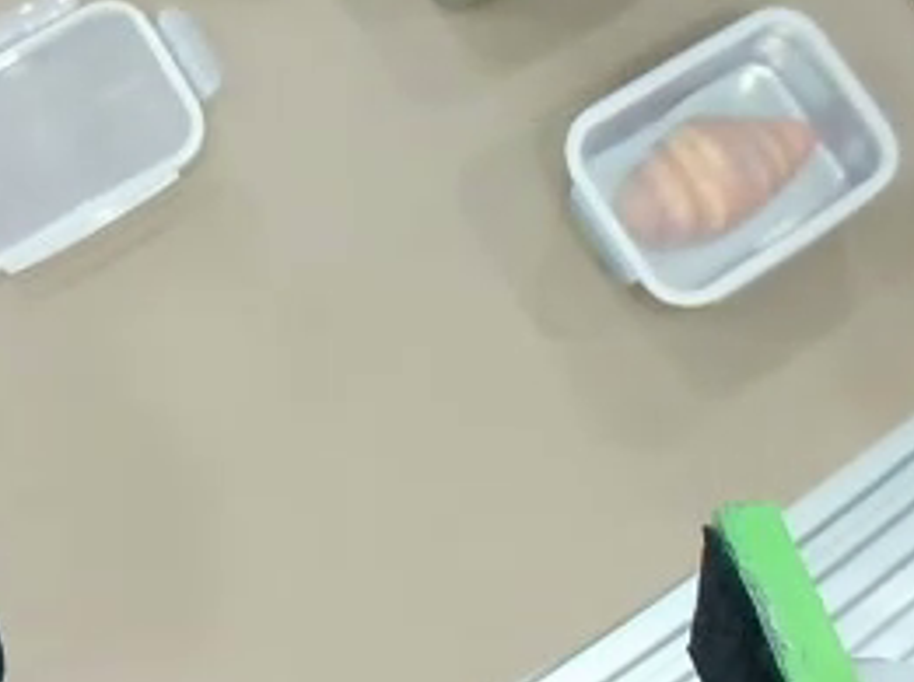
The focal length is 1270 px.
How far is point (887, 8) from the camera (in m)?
0.826
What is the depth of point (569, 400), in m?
0.747
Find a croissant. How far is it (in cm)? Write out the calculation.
Location: (716, 169)
Edge pixels: (671, 133), (750, 212)
Size in the image = sqrt((750 - 671)^2 + (212 - 133)^2) = 112 px
True size: about 7.0 cm
Distance from the camera = focal length * true size / size in the image = 1270 * 7.0 / 112 = 79.4 cm
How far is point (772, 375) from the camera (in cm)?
75.0
